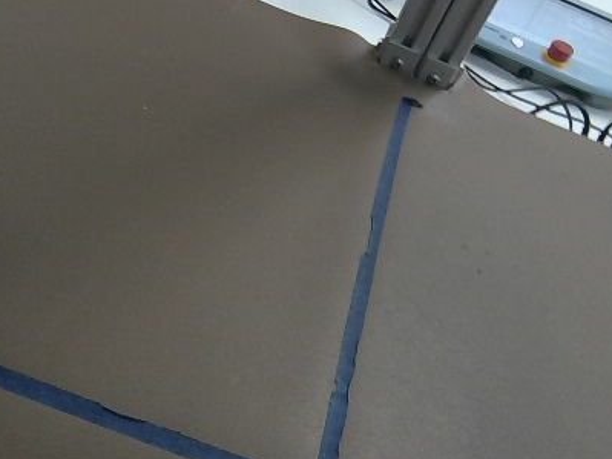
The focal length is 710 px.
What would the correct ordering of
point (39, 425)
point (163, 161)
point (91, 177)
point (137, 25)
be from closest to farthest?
point (39, 425) < point (91, 177) < point (163, 161) < point (137, 25)

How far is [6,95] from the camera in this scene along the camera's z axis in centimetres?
43.8

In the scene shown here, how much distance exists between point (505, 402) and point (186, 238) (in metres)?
0.203

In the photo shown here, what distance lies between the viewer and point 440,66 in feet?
1.889

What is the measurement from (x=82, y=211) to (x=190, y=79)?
0.500 feet

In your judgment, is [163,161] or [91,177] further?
[163,161]

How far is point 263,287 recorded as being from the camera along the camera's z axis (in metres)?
0.401

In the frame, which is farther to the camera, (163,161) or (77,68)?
(77,68)

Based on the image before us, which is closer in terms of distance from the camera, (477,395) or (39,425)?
(39,425)

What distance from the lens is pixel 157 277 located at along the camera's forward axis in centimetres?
38.3

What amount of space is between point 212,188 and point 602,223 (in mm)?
303

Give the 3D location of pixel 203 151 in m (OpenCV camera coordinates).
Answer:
(-0.067, -0.051, 0.461)

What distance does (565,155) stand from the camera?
1.950 feet

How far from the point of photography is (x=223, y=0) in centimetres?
58.8

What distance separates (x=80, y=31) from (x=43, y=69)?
54mm

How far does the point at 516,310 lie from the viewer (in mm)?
454

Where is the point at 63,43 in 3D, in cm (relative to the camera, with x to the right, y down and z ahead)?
(-16.6, -12.7, 48.8)

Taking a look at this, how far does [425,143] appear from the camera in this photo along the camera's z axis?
0.544 meters

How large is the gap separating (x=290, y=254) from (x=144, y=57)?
0.625 feet

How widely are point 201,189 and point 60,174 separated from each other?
8.3 cm

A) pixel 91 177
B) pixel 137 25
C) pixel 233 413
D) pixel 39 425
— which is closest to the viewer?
pixel 39 425

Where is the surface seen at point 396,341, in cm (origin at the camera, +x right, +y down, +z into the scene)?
(5.2, 6.4, 40.7)

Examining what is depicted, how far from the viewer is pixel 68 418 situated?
0.316 meters
